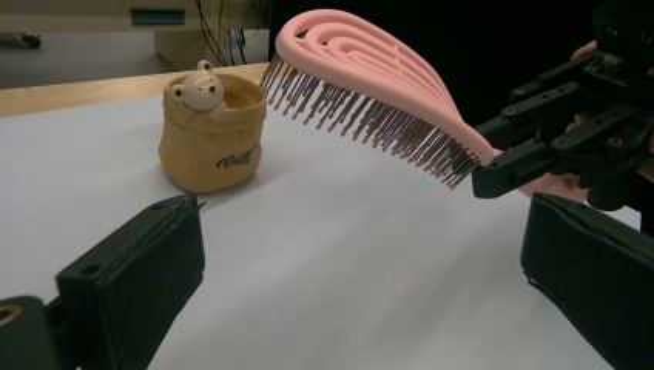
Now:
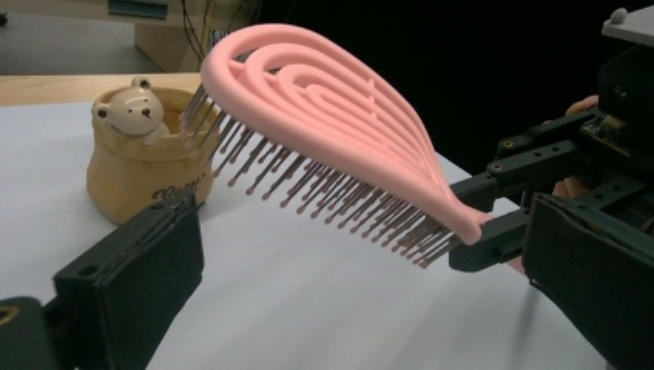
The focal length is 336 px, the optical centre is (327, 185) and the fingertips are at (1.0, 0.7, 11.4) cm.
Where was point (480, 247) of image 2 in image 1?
[498, 173]
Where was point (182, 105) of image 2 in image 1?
[231, 87]
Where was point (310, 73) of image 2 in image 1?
[350, 42]
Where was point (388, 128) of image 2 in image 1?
[412, 80]
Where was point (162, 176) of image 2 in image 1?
[224, 146]
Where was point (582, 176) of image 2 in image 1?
[587, 112]
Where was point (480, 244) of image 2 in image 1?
[497, 170]
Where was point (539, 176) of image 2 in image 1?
[549, 116]
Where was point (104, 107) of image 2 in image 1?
[179, 87]
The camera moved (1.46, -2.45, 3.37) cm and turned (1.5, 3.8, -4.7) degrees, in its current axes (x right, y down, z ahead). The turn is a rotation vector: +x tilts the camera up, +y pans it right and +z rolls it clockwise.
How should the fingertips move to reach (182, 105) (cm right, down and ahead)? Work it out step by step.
Same point in image 1: (231, 87)
Lens distortion: small
Corrected for the turn = (231, 87) rotated by (-1.5, -3.8, 4.7) degrees = (215, 86)
Disparity in x = 215 − 182 = 33 px
Pixels from centre = 215 − 327 = -112 px
Depth = (focal length × move right − pixels from centre × move ahead) ÷ disparity = (336 × 1.46 − (-112) × 3.37) ÷ 33 = (490.56 − (-377.44)) ÷ 33 = 868 ÷ 33 = 26.3 cm
Right of the camera = (x − centre x) × depth ÷ focal length = (182 − 327) × 26.3 ÷ 336 = -11.3 cm
Down from the camera = (y − centre y) × depth ÷ focal length = (105 − 185) × 26.3 ÷ 336 = -6.3 cm
Offset = (right, down, depth) − fingertips = (-11.3, -6.3, 26.3) − (1.0, 0.7, 11.4) = (-12.3, -7.0, 14.9) cm
Would closing now pinch that exact spot? no
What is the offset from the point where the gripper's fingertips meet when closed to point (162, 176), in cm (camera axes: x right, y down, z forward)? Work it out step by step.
Same point in image 1: (224, 146)
Lens distortion: small
Corrected for the turn = (224, 146) rotated by (-1.5, -3.8, 4.7) degrees = (203, 145)
Disparity in x = 203 − 162 = 41 px
Pixels from centre = 203 − 327 = -124 px
Depth = (focal length × move right − pixels from centre × move ahead) ÷ disparity = (336 × 1.46 − (-124) × 3.37) ÷ 41 = (490.56 − (-417.88)) ÷ 41 = 908.44 ÷ 41 = 22.2 cm
Right of the camera = (x − centre x) × depth ÷ focal length = (162 − 327) × 22.2 ÷ 336 = -10.9 cm
Down from the camera = (y − centre y) × depth ÷ focal length = (176 − 185) × 22.2 ÷ 336 = -0.6 cm
Offset = (right, down, depth) − fingertips = (-10.9, -0.6, 22.2) − (1.0, 0.7, 11.4) = (-11.9, -1.3, 10.8) cm
Would closing now pinch that exact spot? no
